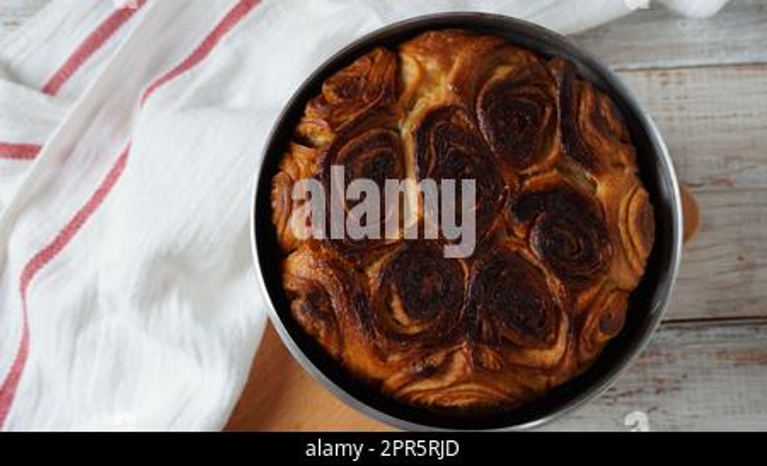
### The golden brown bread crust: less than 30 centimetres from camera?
no

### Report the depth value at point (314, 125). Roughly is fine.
About 78 centimetres.

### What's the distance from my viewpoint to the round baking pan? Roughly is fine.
Roughly 80 centimetres.

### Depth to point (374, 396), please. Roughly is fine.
Somewhere near 77 centimetres.

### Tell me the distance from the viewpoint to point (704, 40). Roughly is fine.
That's 93 centimetres.

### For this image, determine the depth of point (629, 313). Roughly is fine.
80 centimetres, roughly.

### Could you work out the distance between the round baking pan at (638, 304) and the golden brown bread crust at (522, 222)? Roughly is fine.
Around 9 centimetres.

